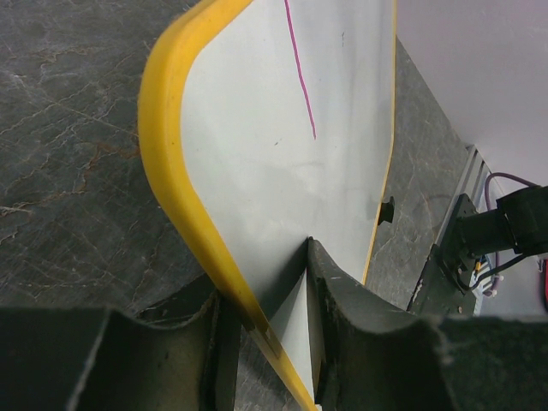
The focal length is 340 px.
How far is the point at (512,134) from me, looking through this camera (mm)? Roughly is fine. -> Approx. 688 mm.
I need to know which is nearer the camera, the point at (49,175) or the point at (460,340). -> The point at (460,340).
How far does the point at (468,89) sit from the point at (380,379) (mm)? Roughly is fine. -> Approx. 784 mm.
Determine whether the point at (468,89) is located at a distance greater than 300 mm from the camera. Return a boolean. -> True
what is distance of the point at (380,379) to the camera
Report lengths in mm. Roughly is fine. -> Approx. 39 mm.
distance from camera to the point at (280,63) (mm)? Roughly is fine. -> Approx. 115 mm.
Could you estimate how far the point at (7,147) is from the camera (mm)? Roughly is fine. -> Approx. 197 mm.
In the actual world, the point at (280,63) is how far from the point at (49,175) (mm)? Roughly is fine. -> Approx. 172 mm.
